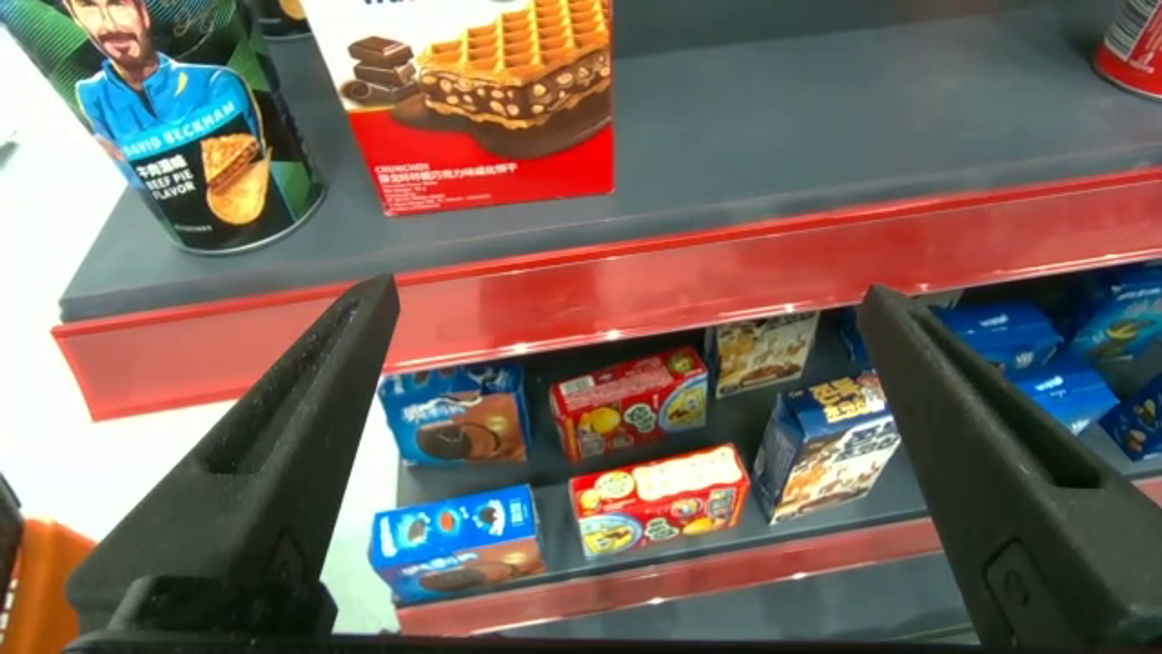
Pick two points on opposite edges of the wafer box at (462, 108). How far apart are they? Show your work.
Actual size ≈ 9.3 cm
Edges: (345, 108), (609, 108)
Size in pixels = 609 - 345 = 264 px
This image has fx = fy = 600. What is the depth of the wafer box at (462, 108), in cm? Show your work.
Distance from the camera = focal length × actual size / size in pixels = 600 × 9.3 / 264 = 21.1 cm
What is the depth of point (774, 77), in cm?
29.9
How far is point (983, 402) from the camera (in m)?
0.093
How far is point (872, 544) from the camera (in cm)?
56.7
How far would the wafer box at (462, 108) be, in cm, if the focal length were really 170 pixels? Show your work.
Distance from the camera = focal length × actual size / size in pixels = 170 × 9.3 / 264 = 6.0 cm
